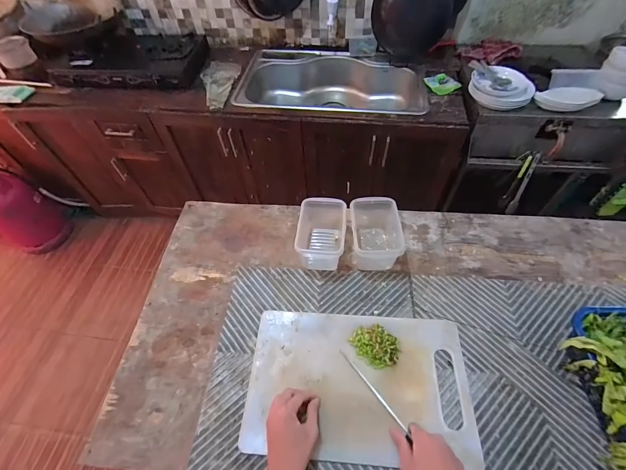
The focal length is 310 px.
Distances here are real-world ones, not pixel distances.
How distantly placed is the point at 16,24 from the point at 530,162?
234.1cm

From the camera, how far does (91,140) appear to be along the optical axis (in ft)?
5.638

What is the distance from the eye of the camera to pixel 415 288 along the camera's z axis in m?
0.674

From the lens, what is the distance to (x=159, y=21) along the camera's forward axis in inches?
62.91

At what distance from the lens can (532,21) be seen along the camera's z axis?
4.527ft

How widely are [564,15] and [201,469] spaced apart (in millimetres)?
2026

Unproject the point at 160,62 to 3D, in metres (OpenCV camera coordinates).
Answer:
(-0.726, -0.824, 1.469)

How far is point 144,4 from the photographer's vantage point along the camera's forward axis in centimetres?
154.7

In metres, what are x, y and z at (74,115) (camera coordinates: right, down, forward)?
(-1.238, -0.623, 1.603)

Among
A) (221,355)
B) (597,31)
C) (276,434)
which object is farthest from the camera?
(597,31)

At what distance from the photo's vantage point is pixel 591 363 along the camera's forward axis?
0.491m

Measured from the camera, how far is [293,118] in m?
1.282

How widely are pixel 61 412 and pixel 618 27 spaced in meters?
2.956

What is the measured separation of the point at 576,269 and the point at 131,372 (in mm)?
978

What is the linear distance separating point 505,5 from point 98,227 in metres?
2.503

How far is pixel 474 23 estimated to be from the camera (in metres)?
1.405

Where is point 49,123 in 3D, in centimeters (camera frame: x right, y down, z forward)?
(-137.0, -57.8, 160.2)

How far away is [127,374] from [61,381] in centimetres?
126.0

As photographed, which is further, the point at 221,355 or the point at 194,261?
the point at 194,261

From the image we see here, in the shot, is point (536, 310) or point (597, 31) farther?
point (597, 31)

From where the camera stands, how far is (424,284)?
0.678 metres

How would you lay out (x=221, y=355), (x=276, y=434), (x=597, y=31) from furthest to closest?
(x=597, y=31), (x=221, y=355), (x=276, y=434)
